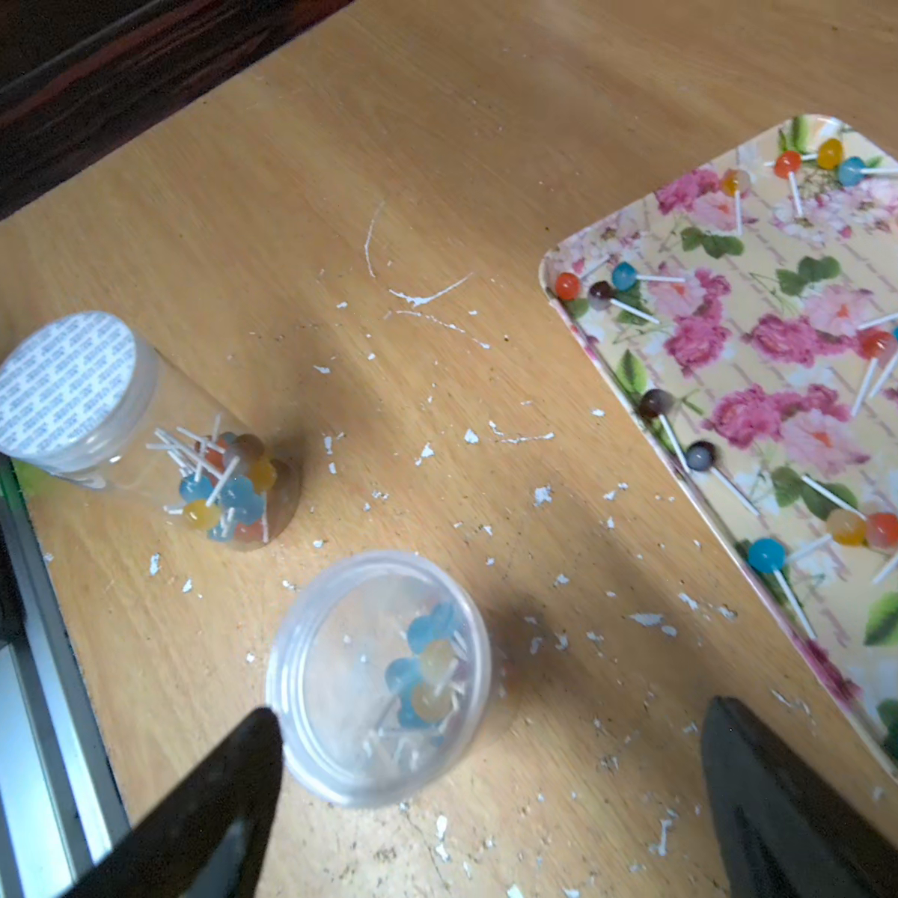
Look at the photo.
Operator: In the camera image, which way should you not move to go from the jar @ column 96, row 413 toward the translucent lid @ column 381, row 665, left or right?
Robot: left
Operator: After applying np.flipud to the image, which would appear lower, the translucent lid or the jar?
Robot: the jar
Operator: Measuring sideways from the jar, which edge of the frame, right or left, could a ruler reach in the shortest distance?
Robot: left
